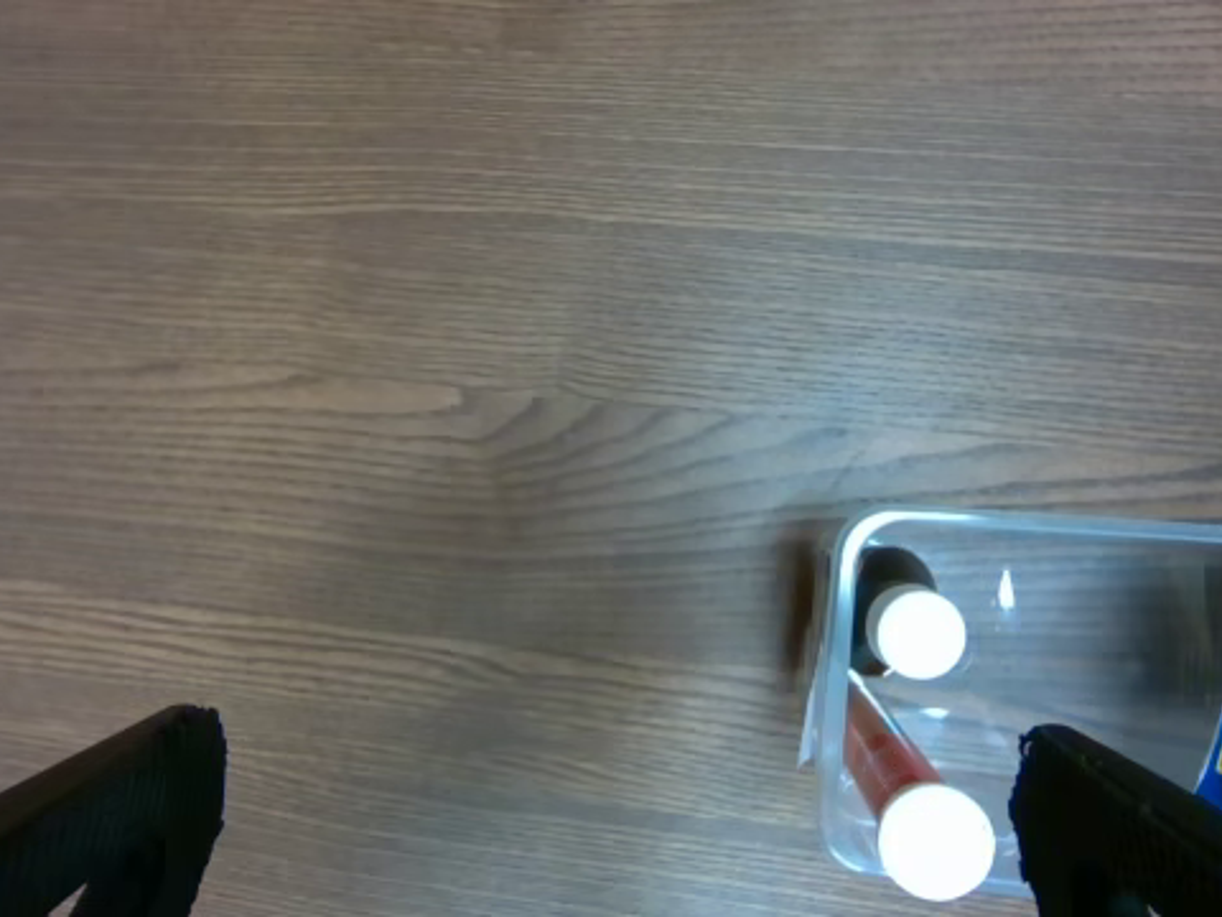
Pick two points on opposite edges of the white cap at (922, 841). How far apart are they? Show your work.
Physical span ≈ 3.4 cm
Edge pixels: (879, 841), (994, 841)
Span in the image = 994 − 879 = 115 px
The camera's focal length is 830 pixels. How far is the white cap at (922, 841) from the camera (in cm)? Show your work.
Depth = focal length × physical span ÷ span in the image = 830 × 3.4 ÷ 115 = 24.5 cm
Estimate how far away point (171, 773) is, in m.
0.09
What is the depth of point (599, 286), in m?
0.41
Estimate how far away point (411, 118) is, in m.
0.41
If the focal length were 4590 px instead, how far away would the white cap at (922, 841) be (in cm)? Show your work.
Depth = focal length × physical span ÷ span in the image = 4590 × 3.4 ÷ 115 = 135.7 cm
